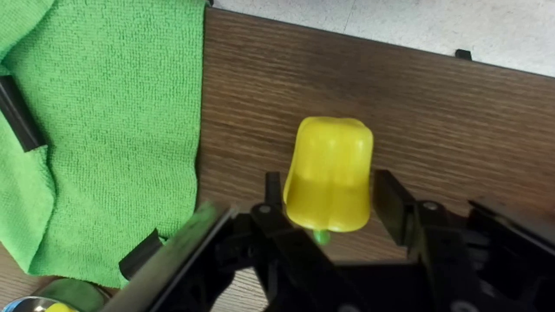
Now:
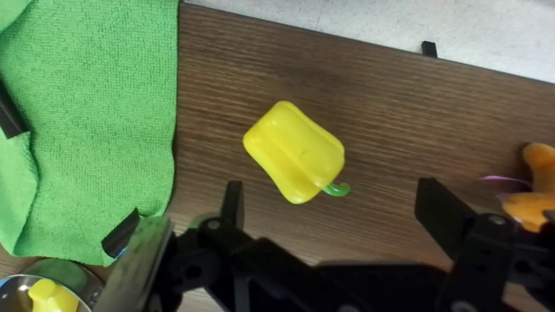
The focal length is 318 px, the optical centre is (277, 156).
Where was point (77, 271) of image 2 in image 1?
[94, 293]
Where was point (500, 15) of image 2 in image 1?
[543, 21]
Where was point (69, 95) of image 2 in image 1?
[88, 107]
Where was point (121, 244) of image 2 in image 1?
[138, 265]
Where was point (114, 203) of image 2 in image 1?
[132, 223]
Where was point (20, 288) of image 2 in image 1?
[36, 309]
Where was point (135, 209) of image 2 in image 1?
[155, 229]
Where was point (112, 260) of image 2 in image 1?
[129, 283]
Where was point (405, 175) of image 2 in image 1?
[461, 202]
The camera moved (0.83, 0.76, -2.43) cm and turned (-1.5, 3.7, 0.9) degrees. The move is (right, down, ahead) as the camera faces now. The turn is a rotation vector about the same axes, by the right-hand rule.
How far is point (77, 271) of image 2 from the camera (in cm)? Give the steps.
Match in image 1: (94, 293)
Lens distortion: small
Corrected for the turn = (94, 293) rotated by (1.5, -3.7, -0.9) degrees = (70, 292)
Parallax in y = 292 - 271 = 21 px
Pixels from centre = 292 - 156 = 136 px
Depth = (focal length * move down - pixels from centre * move ahead) / parallax = (318 * 0.76 - 136 * (-2.43)) / 21 = (241.68 - (-330.48)) / 21 = 572.16 / 21 = 27.2 cm
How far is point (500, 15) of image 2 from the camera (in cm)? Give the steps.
Match in image 1: (543, 21)
Lens distortion: small
Corrected for the turn = (543, 21) rotated by (1.5, -3.7, -0.9) degrees = (510, 14)
Parallax in x = 510 - 500 = 10 px
Pixels from centre = 510 - 277 = 233 px
Depth = (focal length * move right - pixels from centre * move ahead) / parallax = (318 * 0.83 - 233 * (-2.43)) / 10 = (263.94 - (-566.19)) / 10 = 830.13 / 10 = 83.0 cm
